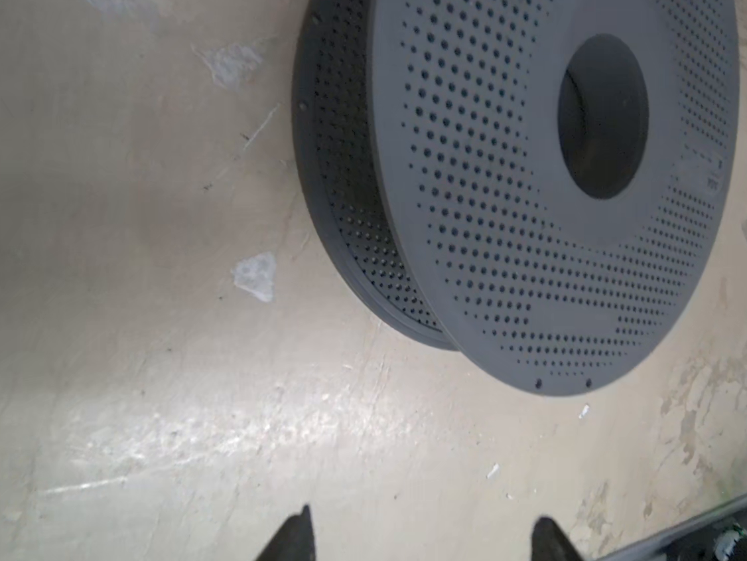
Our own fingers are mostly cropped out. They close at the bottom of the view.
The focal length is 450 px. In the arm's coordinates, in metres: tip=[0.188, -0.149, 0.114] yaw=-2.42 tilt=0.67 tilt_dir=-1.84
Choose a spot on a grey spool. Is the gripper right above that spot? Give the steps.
Grey spool: at (498, 180)
Where the gripper would land: (274, 398)
Error right in the image ≈ 0.053 m
Error up in the image ≈ 0.077 m
Image right, in the arm's axes = (cos(yaw), sin(yaw)) = (cos(-2.42), sin(-2.42)) = (-0.751, -0.661)
Image up, in the arm's axes = (-sin(yaw), cos(yaw)) = (0.661, -0.751)
Move = error right · image right + error up · image up = 0.053 · (-0.751, -0.661) + 0.077 · (0.661, -0.751) = (0.011, -0.093) m
Goal = tip + move = (0.188, -0.149) + (0.011, -0.093) = (0.199, -0.242) m
Distance to move = √(0.011² + (-0.093)²) = 0.094 m
Lined up (within 0.02 m)? 0.094 ≥ 0.02, so no
